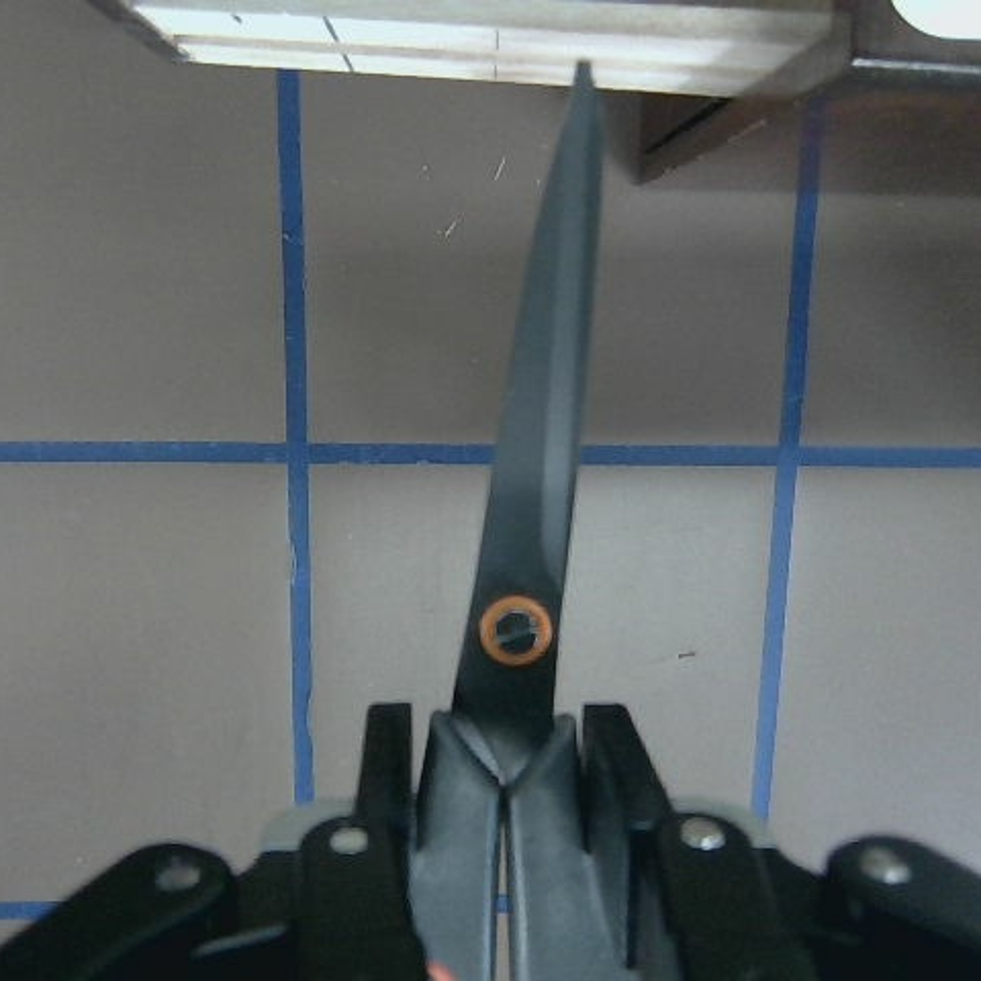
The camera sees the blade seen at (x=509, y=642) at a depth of 14 cm.
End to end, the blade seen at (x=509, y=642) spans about 10 cm.
